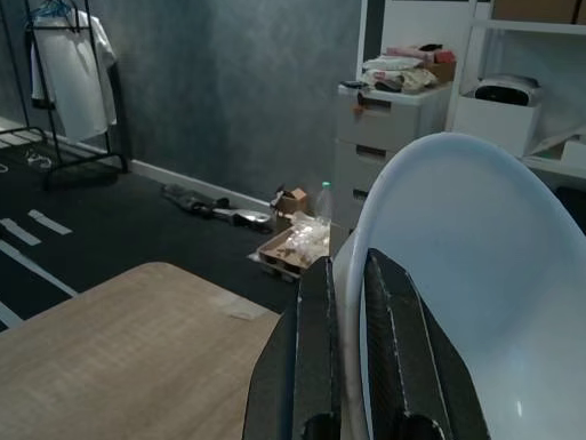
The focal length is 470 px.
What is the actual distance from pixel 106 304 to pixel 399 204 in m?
0.39

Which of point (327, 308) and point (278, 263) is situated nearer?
point (327, 308)

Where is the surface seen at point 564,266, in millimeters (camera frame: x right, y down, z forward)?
(98, 17, 164)

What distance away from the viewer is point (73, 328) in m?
0.42

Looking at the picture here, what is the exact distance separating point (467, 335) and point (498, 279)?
2.3 centimetres

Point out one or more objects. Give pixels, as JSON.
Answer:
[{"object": "clothes rack", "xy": [64, 48]}]

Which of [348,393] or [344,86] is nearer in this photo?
[348,393]

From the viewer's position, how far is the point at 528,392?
6.31 inches

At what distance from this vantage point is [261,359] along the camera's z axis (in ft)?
0.26

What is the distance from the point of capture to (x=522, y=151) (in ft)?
4.01

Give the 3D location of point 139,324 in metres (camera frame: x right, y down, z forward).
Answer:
(-0.139, 0.095, 0.432)

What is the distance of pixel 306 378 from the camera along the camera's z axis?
7.1cm

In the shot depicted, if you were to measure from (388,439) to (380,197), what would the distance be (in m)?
0.06

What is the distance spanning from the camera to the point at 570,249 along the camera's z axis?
0.16 meters

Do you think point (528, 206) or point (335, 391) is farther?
point (528, 206)

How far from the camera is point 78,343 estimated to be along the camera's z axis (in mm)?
408

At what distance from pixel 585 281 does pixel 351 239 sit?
111 millimetres

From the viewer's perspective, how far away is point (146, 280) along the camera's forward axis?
496mm
